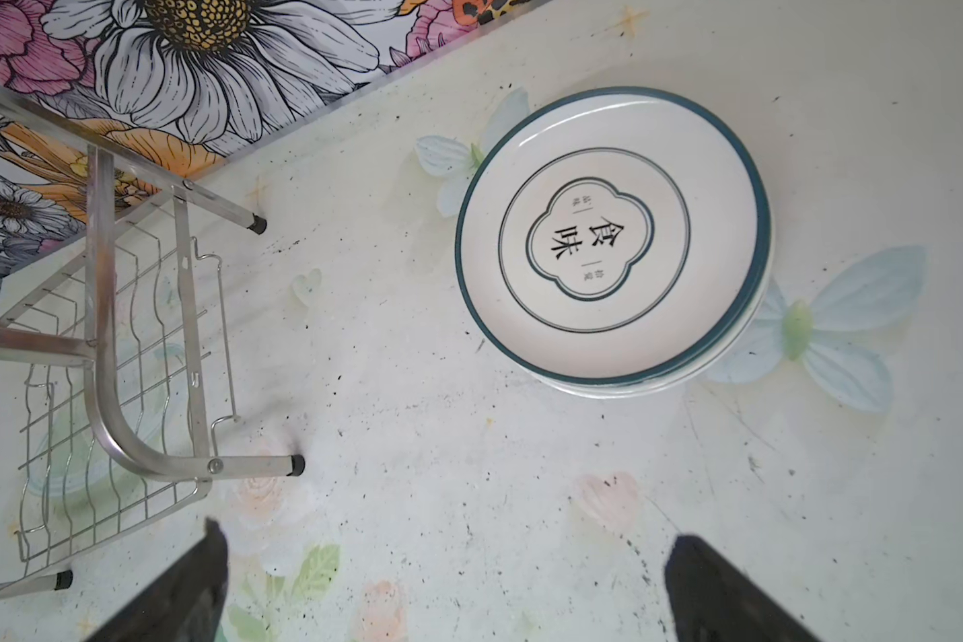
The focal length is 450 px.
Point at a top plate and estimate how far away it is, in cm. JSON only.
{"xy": [615, 225], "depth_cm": 28.6}
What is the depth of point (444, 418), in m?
0.33
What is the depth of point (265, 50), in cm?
42.6
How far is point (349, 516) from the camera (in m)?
0.34
